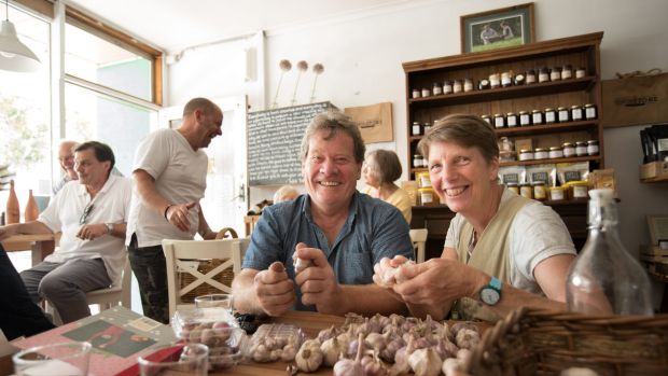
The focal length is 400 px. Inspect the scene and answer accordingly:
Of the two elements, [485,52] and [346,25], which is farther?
[346,25]

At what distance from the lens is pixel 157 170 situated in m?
2.28

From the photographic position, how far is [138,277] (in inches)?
90.0

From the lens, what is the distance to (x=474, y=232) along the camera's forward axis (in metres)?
1.33

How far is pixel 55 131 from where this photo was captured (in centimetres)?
404

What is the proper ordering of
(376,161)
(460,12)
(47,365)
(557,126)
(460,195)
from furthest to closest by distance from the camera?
(460,12), (557,126), (376,161), (460,195), (47,365)

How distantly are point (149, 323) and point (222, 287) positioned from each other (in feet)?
3.48

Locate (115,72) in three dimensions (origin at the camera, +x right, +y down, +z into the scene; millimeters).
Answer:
(-2713, -1433, 5012)

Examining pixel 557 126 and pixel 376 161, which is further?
pixel 557 126

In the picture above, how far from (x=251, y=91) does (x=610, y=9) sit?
383 cm

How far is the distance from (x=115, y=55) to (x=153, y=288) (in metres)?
3.87

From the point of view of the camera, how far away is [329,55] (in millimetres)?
4707

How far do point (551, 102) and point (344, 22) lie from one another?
238 cm

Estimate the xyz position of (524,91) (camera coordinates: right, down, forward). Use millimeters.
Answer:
(1756, -896, 3723)

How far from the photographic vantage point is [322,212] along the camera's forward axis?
1435 mm

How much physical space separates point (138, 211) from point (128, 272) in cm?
50

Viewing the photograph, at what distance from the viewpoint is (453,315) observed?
121cm

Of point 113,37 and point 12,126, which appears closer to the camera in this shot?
point 12,126

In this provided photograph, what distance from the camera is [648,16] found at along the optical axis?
3.59 metres

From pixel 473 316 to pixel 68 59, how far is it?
16.0ft

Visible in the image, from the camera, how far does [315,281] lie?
99 centimetres

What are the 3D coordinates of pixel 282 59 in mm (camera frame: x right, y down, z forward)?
(-624, -1563, 4914)

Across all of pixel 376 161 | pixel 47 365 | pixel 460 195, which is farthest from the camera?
pixel 376 161
